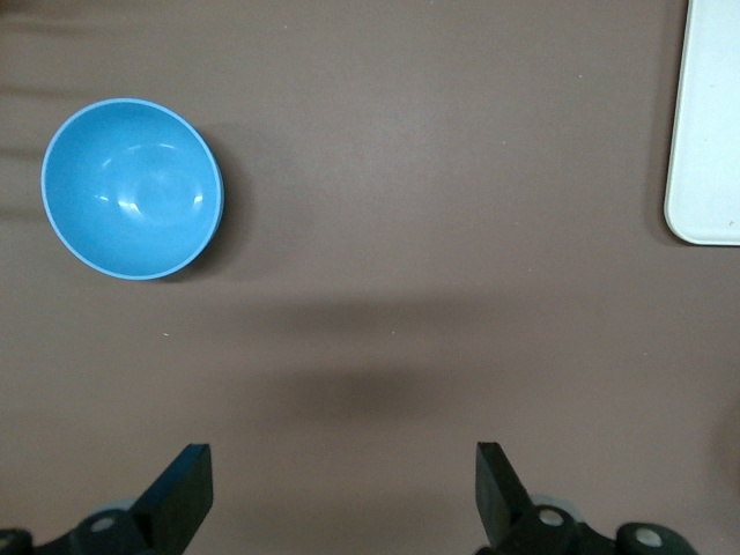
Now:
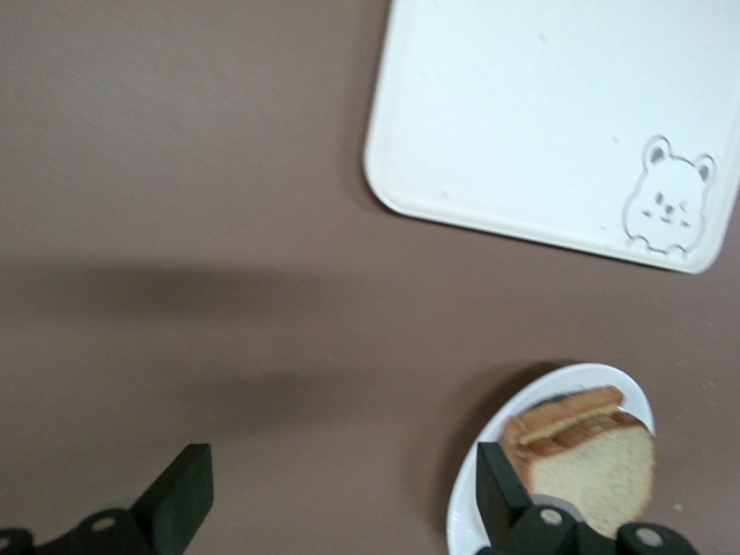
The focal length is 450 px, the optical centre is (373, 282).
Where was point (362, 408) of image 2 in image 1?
[673, 393]
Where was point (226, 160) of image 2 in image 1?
[570, 226]
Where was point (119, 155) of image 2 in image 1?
[510, 234]
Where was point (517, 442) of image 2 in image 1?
out of view
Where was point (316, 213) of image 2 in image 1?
[630, 251]
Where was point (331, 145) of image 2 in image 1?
[638, 203]
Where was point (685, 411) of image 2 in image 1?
out of view
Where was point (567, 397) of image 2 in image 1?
out of view
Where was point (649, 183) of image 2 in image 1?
out of view
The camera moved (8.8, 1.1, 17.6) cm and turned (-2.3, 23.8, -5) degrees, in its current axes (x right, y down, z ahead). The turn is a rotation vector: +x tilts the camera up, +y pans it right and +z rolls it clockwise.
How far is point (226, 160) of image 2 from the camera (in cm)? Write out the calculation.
In image 1: (570, 226)
Lens distortion: small
Without the rotation = (570, 226) rotated by (2.3, -23.8, 5) degrees = (377, 221)
Parallax in x = 377 − 226 = 151 px
Pixels from centre = 377 − 373 = 4 px
Depth = (focal length × move right − pixels from centre × move ahead) ÷ parallax = (450 × 8.8 − 4 × 17.6) ÷ 151 = (3960 − 70.4) ÷ 151 = 3889.6 ÷ 151 = 25.8 cm
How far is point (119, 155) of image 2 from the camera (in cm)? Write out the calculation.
In image 1: (510, 234)
Lens distortion: small
Without the rotation = (510, 234) rotated by (2.3, -23.8, 5) degrees = (324, 221)
Parallax in x = 324 − 119 = 205 px
Pixels from centre = 324 − 373 = -49 px
Depth = (focal length × move right − pixels from centre × move ahead) ÷ parallax = (450 × 8.8 − (-49) × 17.6) ÷ 205 = (3960 − (-862.4)) ÷ 205 = 4822.4 ÷ 205 = 23.5 cm
